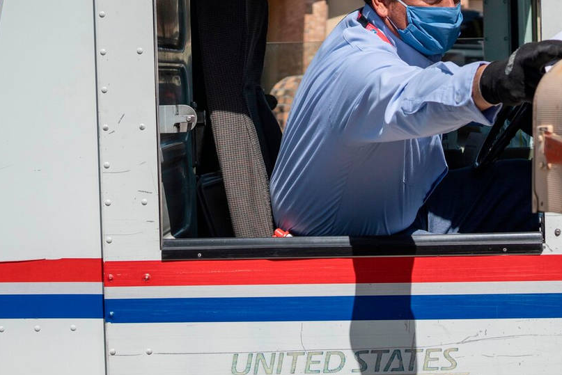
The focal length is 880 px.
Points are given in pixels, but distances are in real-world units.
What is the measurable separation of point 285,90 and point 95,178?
5930mm

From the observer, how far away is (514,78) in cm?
165

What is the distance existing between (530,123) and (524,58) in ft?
2.41

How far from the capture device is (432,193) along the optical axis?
2708 mm

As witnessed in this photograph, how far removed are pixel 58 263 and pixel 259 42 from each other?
1.06m

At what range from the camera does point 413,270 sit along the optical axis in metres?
2.11

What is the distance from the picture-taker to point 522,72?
1.64 m

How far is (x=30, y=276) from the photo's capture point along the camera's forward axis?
7.16 ft

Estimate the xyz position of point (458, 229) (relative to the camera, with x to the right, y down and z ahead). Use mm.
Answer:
(532, 126, 2614)

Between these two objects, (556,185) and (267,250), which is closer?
(556,185)

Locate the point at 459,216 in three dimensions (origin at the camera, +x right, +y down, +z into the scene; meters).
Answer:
(0.54, 0.09, 2.64)

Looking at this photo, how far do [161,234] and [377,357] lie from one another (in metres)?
0.60

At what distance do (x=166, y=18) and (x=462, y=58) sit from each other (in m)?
4.93

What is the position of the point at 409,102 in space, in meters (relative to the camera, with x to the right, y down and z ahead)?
(0.28, -0.18, 1.89)

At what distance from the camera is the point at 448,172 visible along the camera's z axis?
281 centimetres

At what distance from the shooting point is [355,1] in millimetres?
10840

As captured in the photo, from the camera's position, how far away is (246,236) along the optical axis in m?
2.38

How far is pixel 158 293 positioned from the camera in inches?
84.7

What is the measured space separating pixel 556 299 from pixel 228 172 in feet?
3.04
